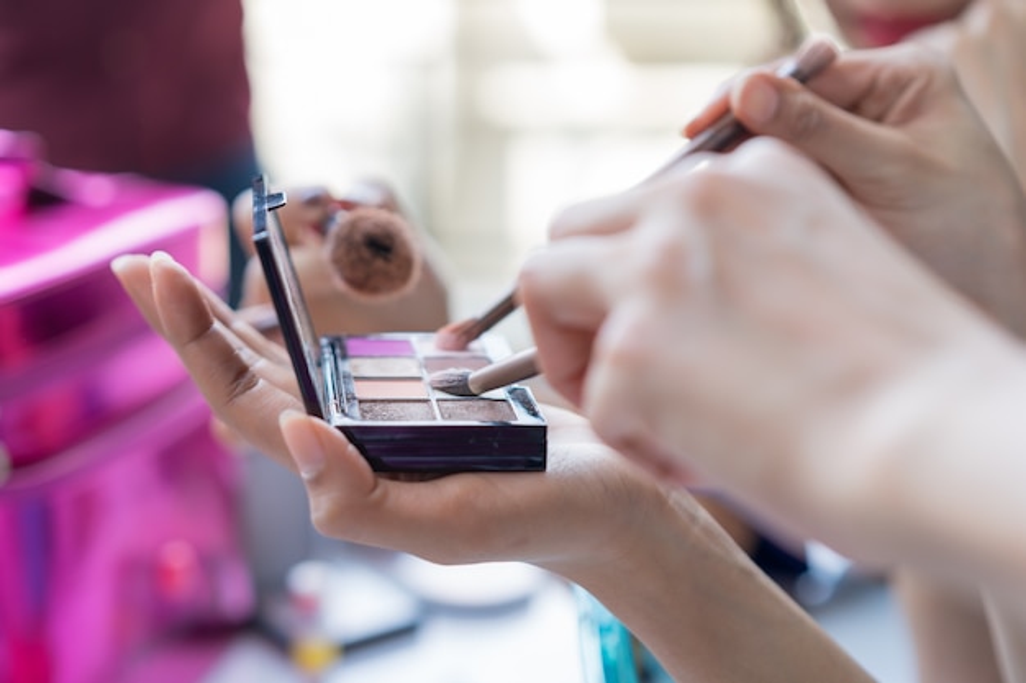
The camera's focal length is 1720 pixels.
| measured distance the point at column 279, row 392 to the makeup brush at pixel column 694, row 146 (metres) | 0.143 |
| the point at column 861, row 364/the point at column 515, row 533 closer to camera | point at column 861, row 364 |
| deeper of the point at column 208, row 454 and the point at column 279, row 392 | point at column 208, row 454 |
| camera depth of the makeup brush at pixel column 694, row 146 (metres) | 0.515 |
